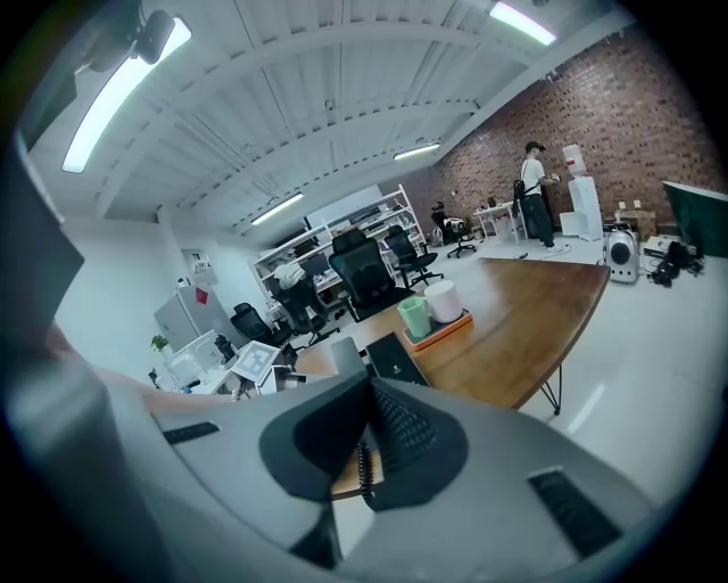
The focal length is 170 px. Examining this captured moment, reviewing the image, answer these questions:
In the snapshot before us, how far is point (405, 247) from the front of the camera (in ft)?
8.407

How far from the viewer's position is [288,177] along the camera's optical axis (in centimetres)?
258.8

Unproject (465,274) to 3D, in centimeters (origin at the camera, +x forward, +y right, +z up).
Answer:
(63.6, 39.8, 5.8)

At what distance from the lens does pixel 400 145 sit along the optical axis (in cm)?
296.5

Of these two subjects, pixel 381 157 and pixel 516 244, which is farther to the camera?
pixel 381 157

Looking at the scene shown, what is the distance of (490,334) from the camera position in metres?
0.308

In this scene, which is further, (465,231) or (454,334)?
(465,231)

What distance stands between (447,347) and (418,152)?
3.769 meters

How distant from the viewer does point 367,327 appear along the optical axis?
629 mm

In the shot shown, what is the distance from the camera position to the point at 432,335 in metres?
0.380

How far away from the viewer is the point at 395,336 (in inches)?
13.19

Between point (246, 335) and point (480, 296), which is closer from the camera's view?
point (480, 296)

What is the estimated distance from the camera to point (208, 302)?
1341 mm

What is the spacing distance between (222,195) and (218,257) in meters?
0.970

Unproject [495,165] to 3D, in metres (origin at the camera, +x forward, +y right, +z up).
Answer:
(2.228, 2.278, 2.193)

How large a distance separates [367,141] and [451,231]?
221.2 cm

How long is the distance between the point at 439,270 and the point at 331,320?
2054mm

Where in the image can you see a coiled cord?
[364, 467]
